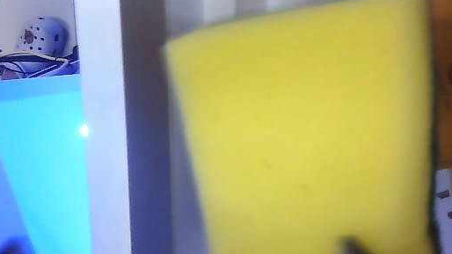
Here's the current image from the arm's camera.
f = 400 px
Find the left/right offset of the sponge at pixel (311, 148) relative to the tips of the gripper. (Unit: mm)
right 31 mm
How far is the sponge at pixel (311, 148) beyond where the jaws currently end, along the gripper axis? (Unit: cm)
1.3 cm
